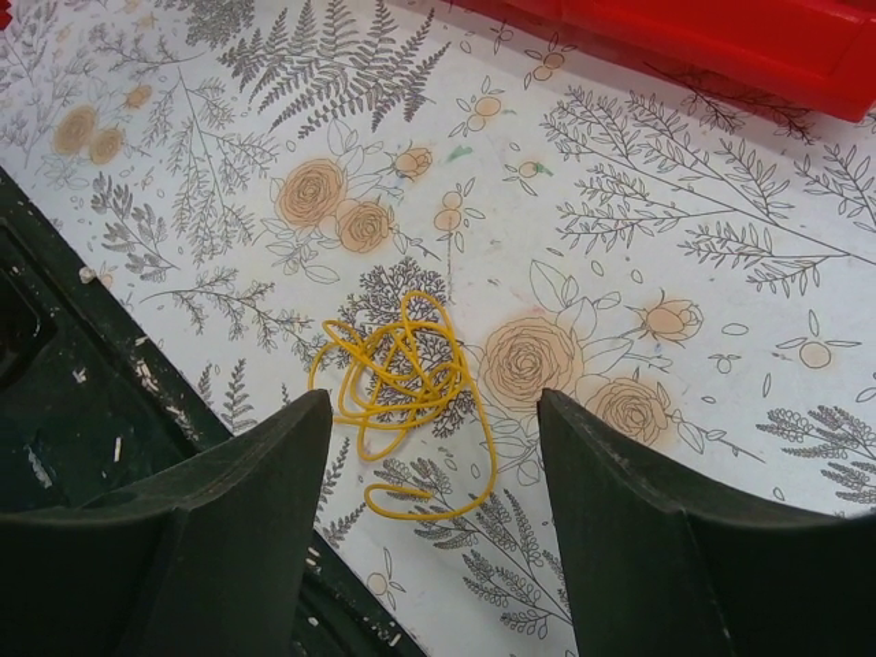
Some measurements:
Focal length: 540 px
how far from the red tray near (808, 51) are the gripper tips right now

Approximately 0.168 meters.

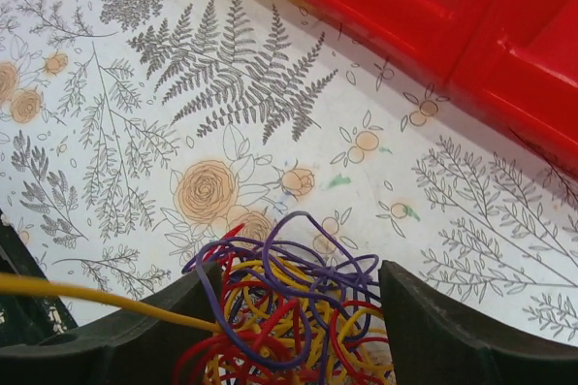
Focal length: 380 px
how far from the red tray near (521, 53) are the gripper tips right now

Approximately 0.125 meters.

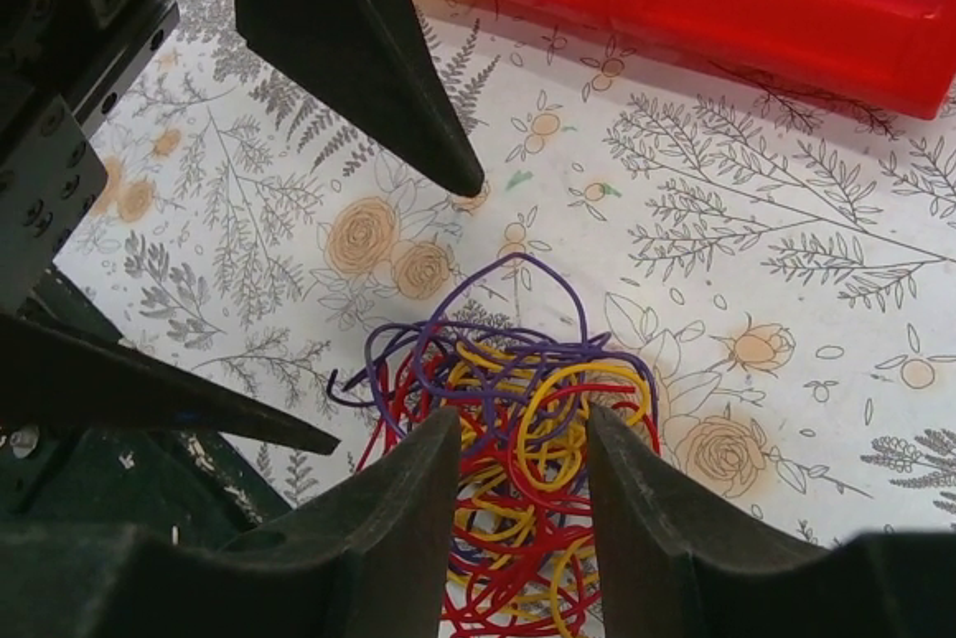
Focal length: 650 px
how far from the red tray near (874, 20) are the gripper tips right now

Approximately 0.161 meters.

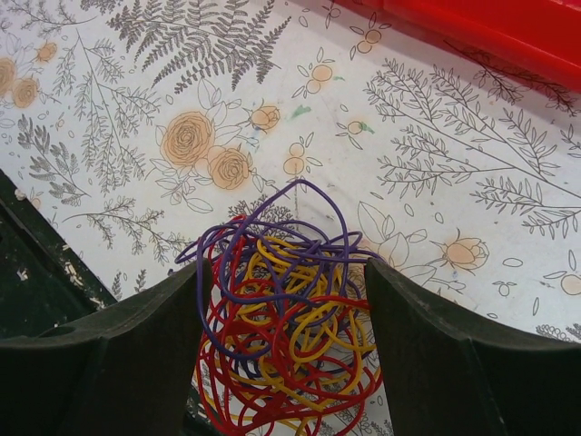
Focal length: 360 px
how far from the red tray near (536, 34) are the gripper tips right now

Approximately 0.146 meters.

